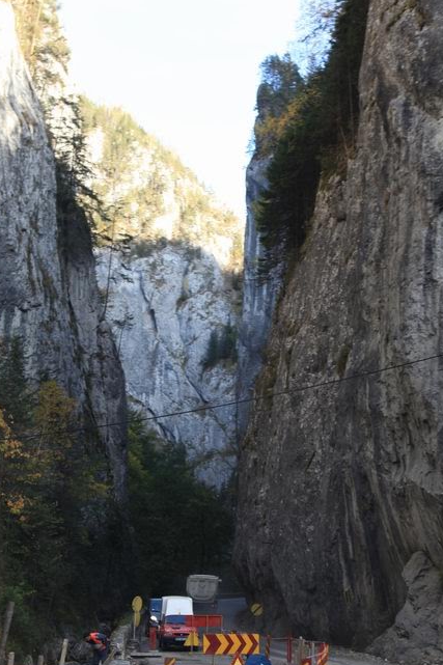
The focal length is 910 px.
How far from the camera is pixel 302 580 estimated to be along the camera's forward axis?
35.1 m

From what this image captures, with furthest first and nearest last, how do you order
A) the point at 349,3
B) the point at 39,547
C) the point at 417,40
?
the point at 349,3, the point at 39,547, the point at 417,40

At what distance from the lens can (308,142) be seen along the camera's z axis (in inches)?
1836

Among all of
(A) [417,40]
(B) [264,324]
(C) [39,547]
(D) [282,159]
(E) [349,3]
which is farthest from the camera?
(B) [264,324]

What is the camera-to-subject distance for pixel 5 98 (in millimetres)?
47452

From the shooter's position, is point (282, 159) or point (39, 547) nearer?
point (39, 547)

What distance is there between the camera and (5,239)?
44229 mm

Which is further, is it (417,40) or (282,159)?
(282,159)

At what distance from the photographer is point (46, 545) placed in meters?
34.8

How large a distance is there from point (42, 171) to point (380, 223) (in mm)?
25614

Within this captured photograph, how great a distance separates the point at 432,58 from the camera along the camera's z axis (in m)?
27.8

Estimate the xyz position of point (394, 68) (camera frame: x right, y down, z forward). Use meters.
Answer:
(5.74, -8.73, 30.17)

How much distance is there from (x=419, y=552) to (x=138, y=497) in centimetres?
4701

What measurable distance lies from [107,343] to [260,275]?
11650 mm

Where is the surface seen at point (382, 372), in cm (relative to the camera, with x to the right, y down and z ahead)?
(496, 125, 2793)

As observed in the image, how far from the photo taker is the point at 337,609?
31.6 m

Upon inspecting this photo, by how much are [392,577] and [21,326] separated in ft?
80.5

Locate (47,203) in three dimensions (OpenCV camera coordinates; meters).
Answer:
(-9.65, -7.12, 50.63)

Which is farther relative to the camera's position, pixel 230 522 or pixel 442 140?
pixel 230 522

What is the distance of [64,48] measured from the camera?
7009 cm

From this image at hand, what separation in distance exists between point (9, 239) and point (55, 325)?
6.38 m

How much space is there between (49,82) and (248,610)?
40069 millimetres

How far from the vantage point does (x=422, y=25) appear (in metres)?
28.8
